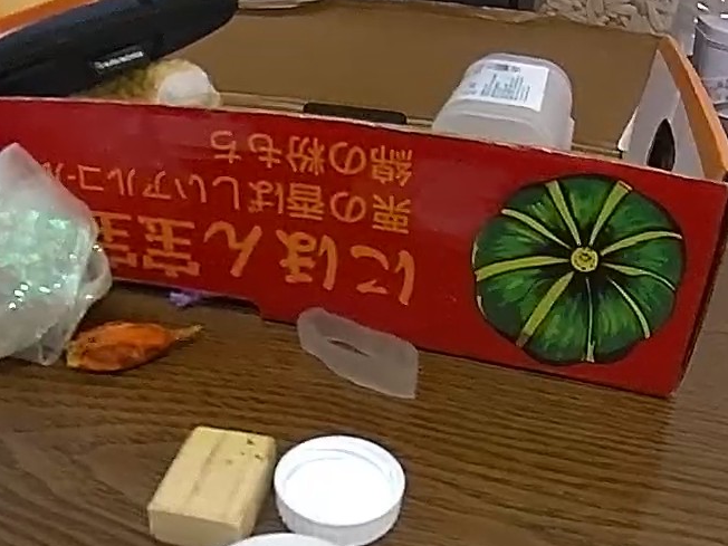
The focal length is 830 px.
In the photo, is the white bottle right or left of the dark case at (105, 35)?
Right

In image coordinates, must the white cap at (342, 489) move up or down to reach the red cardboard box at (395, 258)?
Up

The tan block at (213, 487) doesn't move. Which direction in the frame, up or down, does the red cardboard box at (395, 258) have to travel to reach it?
Down

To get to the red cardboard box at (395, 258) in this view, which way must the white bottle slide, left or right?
Left

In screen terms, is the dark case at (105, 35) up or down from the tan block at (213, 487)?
Up

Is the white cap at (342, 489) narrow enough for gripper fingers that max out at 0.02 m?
No

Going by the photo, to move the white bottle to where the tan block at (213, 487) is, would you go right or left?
Left

